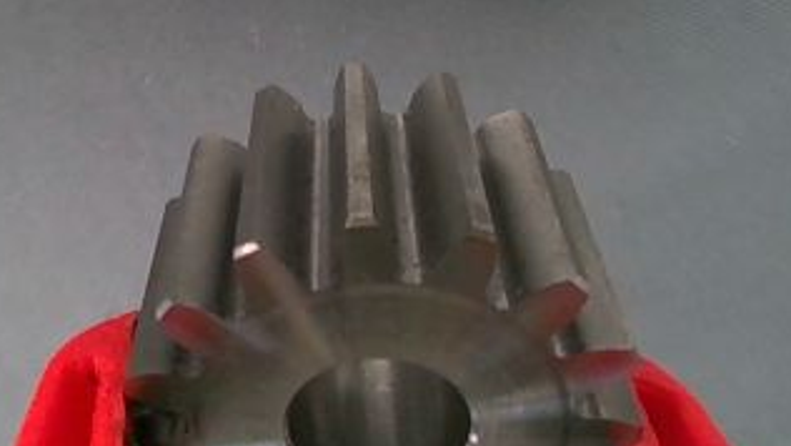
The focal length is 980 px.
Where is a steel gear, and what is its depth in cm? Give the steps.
Pixel: (381, 339)
Opposite edges: (144, 410), (597, 251)
Size in pixels = √((597 - 144)² + (410 - 251)²) = 480 px
Real size ≈ 4.0 cm
Distance = focal length × real size / size in pixels = 980 × 4.0 / 480 = 8.2 cm
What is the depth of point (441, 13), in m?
0.197
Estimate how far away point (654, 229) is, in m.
0.241
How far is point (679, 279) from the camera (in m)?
0.253
